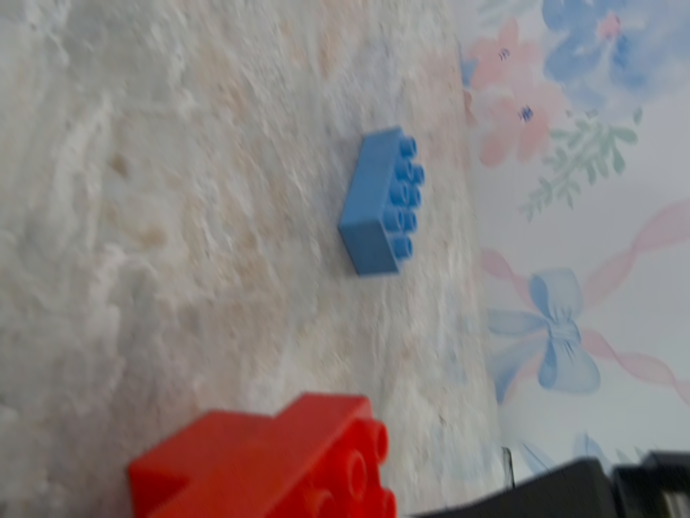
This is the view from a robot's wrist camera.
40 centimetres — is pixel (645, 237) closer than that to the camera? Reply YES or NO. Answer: NO
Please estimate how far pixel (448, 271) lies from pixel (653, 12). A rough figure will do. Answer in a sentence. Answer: The estimated distance from pixel (653, 12) to pixel (448, 271) is 32 centimetres.
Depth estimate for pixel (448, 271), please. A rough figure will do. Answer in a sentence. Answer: Judging by eye, pixel (448, 271) is 42 centimetres from the camera.
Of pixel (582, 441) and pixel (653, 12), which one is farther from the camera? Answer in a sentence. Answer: Given pixel (653, 12) and pixel (582, 441), the farther one from the lens is pixel (582, 441).
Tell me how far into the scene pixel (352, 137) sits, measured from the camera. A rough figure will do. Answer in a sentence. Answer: The range from the camera to pixel (352, 137) is 24 centimetres.
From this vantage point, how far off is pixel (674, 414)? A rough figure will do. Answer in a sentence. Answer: The z-distance from the camera to pixel (674, 414) is 59 centimetres.
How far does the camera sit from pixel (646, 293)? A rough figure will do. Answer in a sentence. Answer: The range from the camera to pixel (646, 293) is 57 centimetres.
